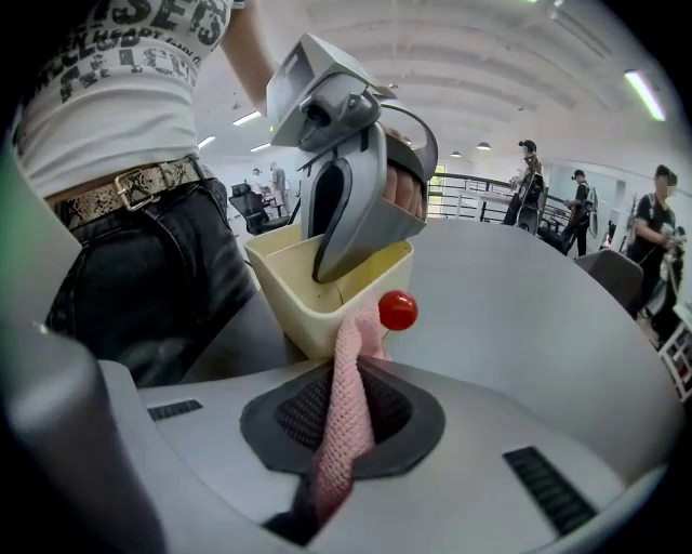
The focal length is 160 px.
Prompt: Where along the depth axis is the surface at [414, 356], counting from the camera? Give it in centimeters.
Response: roughly 13.9 cm

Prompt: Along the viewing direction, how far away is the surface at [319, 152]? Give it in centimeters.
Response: roughly 11.8 cm

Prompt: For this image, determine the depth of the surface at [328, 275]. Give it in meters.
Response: roughly 0.130 m

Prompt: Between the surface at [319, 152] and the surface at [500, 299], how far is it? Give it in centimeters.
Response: roughly 29.1 cm

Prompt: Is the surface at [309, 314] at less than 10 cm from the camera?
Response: yes

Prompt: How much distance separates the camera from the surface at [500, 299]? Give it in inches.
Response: roughly 7.3 in

